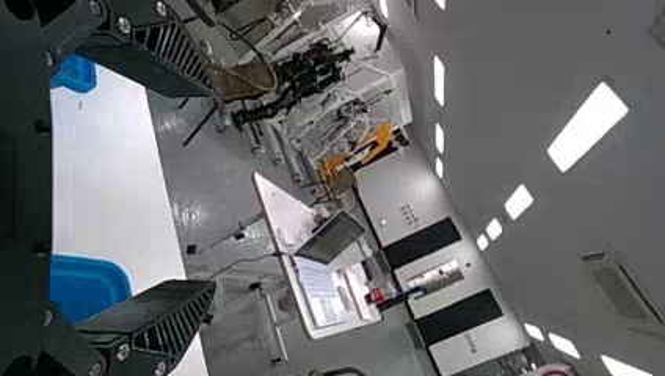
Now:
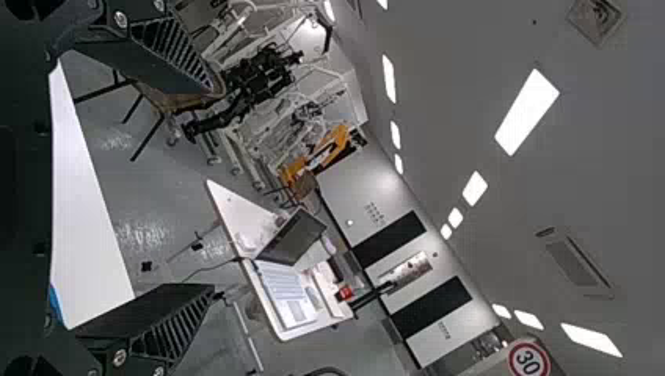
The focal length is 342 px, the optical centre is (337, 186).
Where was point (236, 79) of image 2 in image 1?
[286, 72]
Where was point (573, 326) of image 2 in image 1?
[614, 361]
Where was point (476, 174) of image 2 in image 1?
[521, 187]
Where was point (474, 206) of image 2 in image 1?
[516, 219]
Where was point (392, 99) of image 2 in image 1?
[440, 102]
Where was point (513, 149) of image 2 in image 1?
[567, 165]
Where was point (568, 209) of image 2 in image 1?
[623, 235]
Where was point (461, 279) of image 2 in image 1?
[493, 293]
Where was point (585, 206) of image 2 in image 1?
[645, 234]
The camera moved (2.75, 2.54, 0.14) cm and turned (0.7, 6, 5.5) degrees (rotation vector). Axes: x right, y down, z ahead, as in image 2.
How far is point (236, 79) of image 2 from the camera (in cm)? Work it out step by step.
Same point in image 1: (286, 72)
Lens distortion: small
With the camera's turn undone = (286, 72) rotated by (-0.7, -6, -5.5) degrees = (238, 81)
Disparity in x = 238 − 236 = 2 px, too small to triangulate
Depth by eye ≈ 309.3 cm
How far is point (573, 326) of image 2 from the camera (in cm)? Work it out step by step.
Same point in image 1: (614, 361)
Lens distortion: small
With the camera's turn undone = (614, 361) rotated by (-0.7, -6, -5.5) degrees = (575, 329)
Disparity in y = 329 − 326 = 3 px, too small to triangulate
Depth by eye ≈ 458.2 cm
